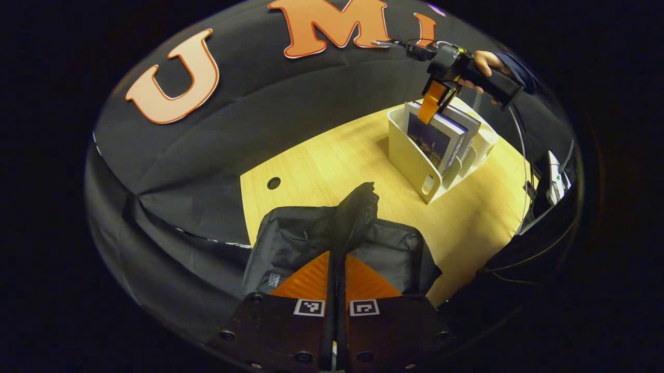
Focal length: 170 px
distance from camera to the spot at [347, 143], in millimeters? Roughly 588 mm from the viewpoint.
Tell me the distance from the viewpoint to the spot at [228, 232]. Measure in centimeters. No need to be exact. I'd say 79 cm.
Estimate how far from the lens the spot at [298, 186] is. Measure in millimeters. Maybe 533 mm.
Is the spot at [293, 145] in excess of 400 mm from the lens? Yes.
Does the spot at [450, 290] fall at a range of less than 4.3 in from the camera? No.
